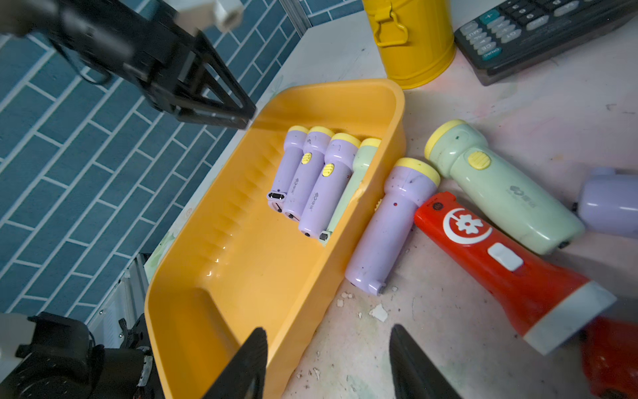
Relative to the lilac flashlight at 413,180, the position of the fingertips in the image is lower.
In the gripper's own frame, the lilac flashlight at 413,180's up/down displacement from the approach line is 1.7 cm up.
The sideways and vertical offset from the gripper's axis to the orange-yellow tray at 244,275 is 11.2 cm to the left and 13.6 cm down.
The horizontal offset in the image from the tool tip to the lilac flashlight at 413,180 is 8.0 cm to the right.
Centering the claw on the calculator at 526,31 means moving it 20.9 cm to the right and 13.7 cm up.
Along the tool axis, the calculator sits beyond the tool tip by 22.2 cm.
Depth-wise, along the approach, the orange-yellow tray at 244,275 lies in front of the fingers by 18.2 cm.
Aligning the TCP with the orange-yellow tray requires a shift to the left.
